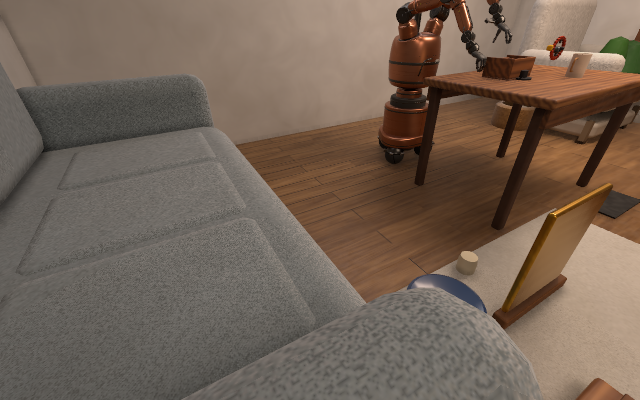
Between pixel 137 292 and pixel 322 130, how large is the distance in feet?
10.152

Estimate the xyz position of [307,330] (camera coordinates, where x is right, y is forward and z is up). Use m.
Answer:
(-0.023, 0.509, -0.236)

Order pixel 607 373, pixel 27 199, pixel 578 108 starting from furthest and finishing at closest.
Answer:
pixel 578 108 → pixel 607 373 → pixel 27 199

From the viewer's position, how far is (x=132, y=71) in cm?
238.1

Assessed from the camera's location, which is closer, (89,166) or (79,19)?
(89,166)

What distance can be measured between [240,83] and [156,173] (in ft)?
6.801

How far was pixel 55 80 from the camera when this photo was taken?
2180 mm

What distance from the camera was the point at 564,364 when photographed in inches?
41.47

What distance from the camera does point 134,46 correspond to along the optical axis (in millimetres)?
2314

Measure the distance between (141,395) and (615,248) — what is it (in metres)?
2.245

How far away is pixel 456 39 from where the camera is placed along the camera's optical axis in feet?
12.952

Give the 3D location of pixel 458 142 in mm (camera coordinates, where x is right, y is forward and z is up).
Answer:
(1496, 3037, 621)

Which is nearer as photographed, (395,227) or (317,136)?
(395,227)

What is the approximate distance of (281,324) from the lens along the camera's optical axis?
1.681ft

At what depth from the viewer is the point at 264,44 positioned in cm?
278.2

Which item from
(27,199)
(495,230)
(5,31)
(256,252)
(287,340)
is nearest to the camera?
(287,340)

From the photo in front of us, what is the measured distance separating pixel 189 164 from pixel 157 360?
32.76 inches

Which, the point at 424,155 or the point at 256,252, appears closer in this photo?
the point at 256,252

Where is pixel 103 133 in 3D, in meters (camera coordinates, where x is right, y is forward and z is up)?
(-1.068, 1.388, 0.328)

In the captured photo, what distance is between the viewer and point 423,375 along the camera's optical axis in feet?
0.666

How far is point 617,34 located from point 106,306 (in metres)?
5.478

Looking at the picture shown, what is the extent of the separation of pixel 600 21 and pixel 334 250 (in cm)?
470.1

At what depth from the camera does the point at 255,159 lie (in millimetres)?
2753
